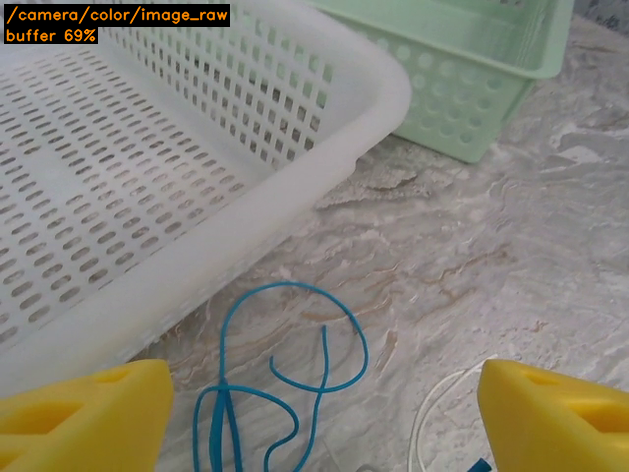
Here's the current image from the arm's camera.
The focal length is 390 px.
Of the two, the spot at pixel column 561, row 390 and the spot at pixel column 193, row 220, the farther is the spot at pixel column 193, row 220.
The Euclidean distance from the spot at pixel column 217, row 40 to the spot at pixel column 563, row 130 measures 28.3 centimetres.
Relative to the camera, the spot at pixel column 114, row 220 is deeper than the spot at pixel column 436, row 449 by 4.8 centimetres.
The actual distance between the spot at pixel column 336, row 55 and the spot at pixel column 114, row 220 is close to 15.7 centimetres.
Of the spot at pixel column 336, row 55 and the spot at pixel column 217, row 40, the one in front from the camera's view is the spot at pixel column 336, row 55.
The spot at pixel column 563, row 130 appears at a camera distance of 32.1 centimetres.
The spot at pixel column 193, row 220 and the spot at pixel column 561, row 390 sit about 20.3 centimetres from each other.
